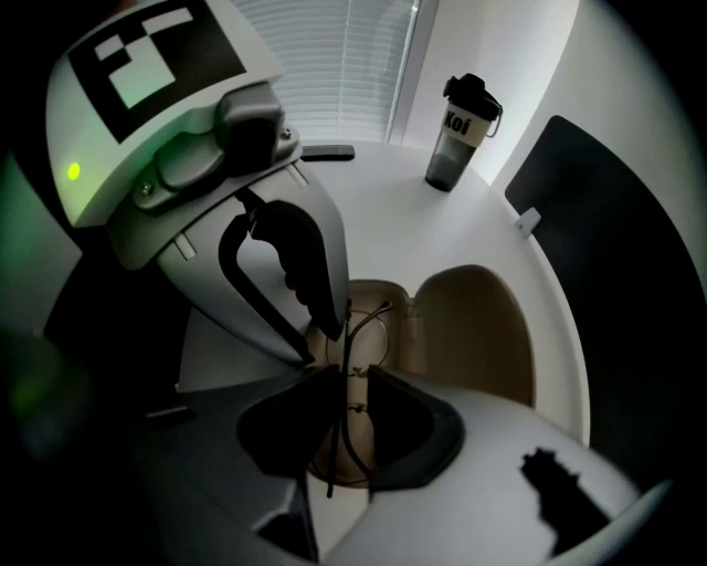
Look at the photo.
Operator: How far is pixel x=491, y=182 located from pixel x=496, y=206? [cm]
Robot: approximately 33.0 cm
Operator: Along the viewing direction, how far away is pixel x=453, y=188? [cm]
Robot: approximately 29.6 cm
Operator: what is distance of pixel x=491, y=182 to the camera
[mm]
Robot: approximately 489 mm
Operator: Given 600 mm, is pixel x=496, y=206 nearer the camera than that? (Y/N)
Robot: Y
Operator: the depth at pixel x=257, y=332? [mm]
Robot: approximately 89 mm
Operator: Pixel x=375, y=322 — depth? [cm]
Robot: approximately 14.9 cm
